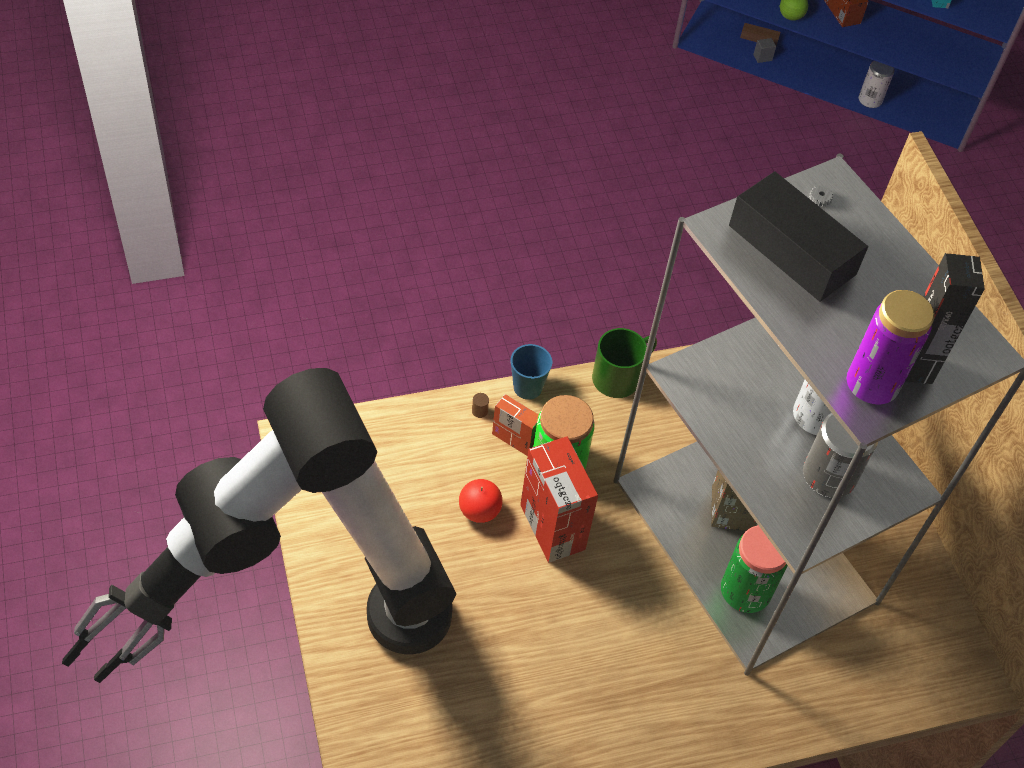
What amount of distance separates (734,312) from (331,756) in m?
1.807

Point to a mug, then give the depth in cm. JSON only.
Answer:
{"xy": [619, 362], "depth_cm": 239.4}

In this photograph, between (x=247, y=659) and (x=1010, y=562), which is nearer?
(x=1010, y=562)

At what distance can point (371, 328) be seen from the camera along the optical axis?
334.8 centimetres

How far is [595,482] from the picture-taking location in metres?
2.262

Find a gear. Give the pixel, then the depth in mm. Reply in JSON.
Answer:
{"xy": [821, 195], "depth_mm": 1784}

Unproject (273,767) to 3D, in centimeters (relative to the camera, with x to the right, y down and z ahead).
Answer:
(-46.0, 73.9, 273.9)

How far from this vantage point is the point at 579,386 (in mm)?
2365

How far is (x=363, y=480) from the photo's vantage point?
1659 mm

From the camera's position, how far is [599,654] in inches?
82.48

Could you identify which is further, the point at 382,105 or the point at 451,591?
the point at 382,105

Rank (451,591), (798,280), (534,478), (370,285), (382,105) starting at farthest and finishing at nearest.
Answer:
1. (382,105)
2. (370,285)
3. (534,478)
4. (451,591)
5. (798,280)

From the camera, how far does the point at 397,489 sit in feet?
7.316

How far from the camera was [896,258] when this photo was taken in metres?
1.734

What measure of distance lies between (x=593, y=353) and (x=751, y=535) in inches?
52.71

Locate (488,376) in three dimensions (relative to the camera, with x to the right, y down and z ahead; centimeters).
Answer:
(-5.4, -1.7, 329.3)

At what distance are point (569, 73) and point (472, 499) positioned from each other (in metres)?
2.014

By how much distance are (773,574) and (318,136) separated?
2078 millimetres

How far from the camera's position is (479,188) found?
3622 millimetres
